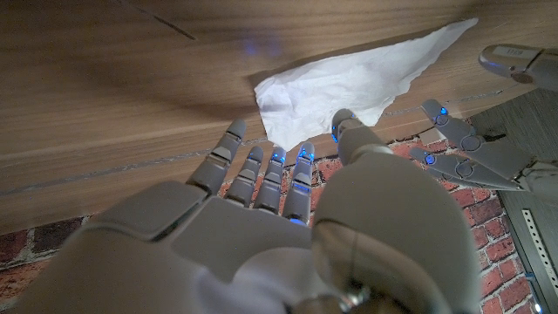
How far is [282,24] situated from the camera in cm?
11.9

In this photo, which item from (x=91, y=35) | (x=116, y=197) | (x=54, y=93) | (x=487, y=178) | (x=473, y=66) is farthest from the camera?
(x=116, y=197)

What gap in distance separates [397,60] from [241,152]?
0.241m

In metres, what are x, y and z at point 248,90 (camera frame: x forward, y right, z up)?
(0.172, -0.030, 0.060)

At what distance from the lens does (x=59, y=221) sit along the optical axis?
428 mm

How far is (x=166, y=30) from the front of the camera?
10.3 centimetres

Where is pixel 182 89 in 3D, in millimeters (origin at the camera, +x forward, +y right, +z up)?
(147, -76, 52)

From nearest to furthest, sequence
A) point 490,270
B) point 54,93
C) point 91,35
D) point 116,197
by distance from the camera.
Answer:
point 91,35
point 54,93
point 116,197
point 490,270

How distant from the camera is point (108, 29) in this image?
9.4 cm

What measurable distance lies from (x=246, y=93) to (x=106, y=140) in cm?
13.9

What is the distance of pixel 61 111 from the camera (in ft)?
0.439

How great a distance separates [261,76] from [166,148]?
0.506 feet

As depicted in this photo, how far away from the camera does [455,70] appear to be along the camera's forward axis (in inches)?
10.30

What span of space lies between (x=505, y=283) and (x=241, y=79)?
1.074m

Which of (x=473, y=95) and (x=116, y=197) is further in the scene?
(x=473, y=95)

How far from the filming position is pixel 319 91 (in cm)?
20.3

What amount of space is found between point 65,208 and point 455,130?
0.592m

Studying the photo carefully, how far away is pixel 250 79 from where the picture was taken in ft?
0.520

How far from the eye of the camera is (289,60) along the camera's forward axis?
151mm

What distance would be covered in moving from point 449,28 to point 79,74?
0.906 ft

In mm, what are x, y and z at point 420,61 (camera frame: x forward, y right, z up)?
(206, 147, 101)

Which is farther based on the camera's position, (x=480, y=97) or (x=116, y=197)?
(x=480, y=97)
